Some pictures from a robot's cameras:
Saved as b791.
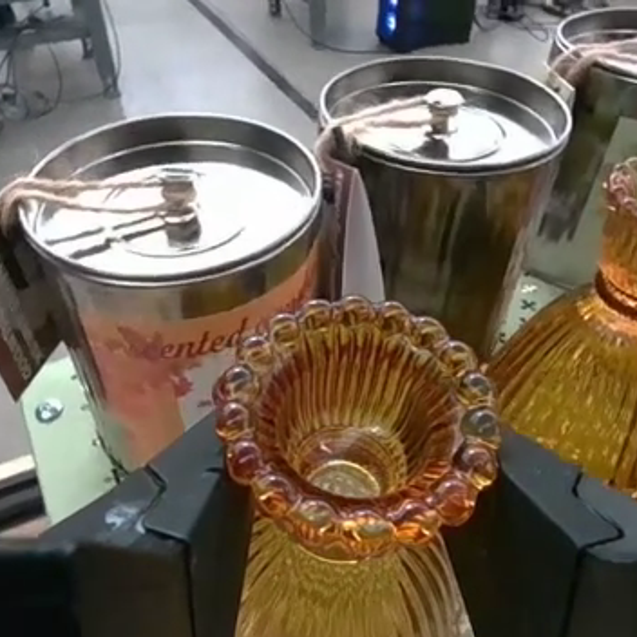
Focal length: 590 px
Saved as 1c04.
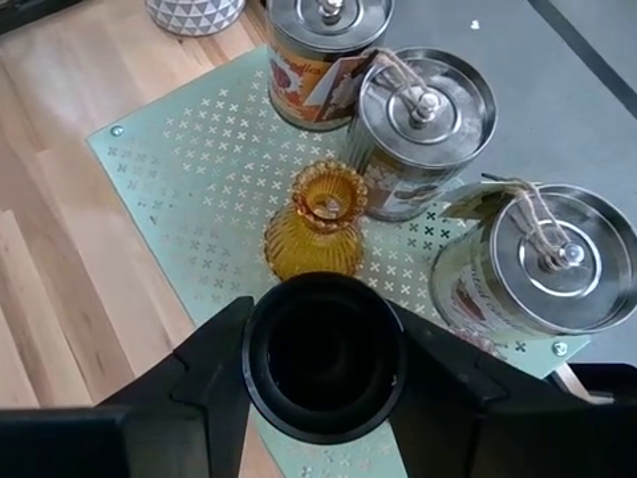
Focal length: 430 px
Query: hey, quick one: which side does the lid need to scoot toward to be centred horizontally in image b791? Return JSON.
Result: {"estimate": "right"}
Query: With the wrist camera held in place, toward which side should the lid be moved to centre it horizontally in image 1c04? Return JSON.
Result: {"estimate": "left"}
